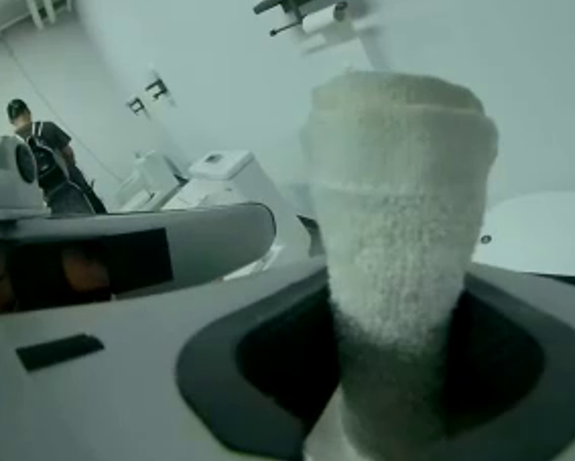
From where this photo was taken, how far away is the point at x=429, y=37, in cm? About 47.3 centimetres
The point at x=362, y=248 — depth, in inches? About 3.1 inches
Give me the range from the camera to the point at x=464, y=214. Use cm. About 7.3 centimetres
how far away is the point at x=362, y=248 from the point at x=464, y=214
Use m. About 0.028 metres
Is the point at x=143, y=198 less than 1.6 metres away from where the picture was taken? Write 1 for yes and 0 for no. 0
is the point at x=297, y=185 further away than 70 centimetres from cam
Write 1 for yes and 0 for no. 1
